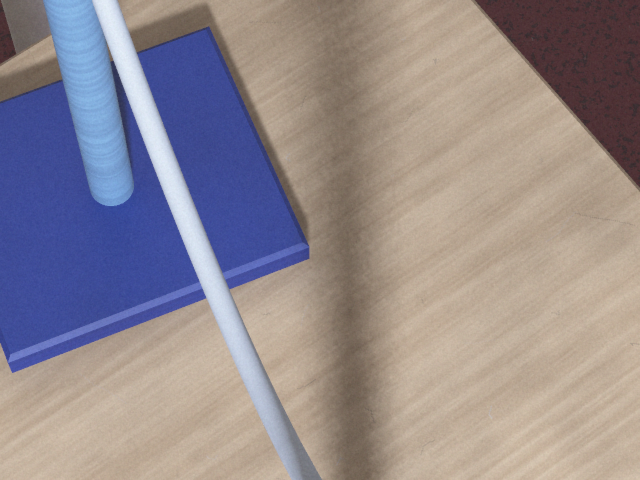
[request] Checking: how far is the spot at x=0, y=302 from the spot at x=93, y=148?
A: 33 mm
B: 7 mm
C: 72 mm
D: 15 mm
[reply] C
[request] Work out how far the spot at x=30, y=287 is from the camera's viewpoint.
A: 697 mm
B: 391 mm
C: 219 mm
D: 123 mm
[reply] A
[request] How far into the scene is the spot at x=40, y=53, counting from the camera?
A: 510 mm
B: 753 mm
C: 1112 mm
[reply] B
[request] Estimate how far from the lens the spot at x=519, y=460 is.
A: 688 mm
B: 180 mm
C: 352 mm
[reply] A
